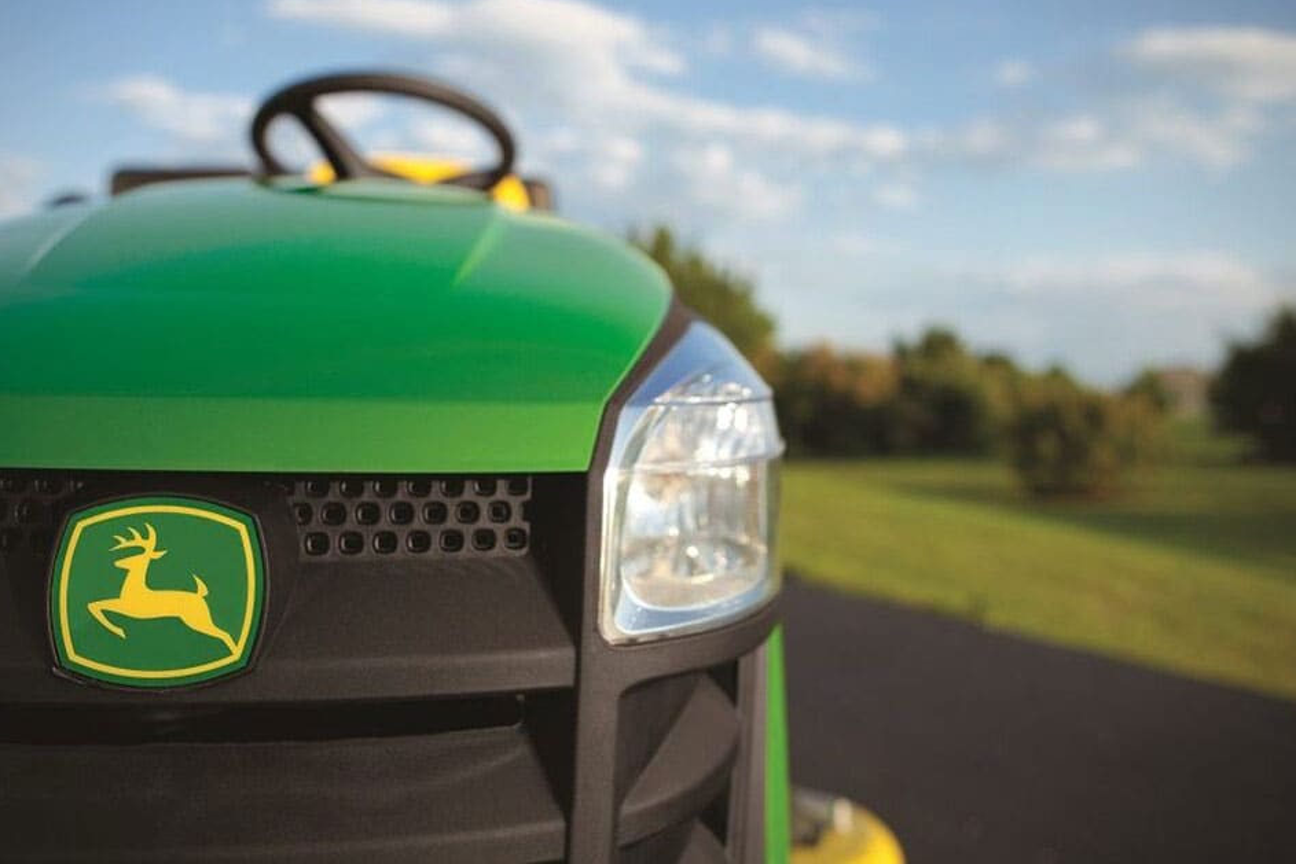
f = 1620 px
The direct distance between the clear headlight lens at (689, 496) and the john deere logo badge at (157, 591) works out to 22 cm.
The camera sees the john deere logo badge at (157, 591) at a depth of 59 cm.
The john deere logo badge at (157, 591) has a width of 8 cm.
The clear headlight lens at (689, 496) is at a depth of 68 cm.
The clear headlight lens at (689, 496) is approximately 7 cm in width.
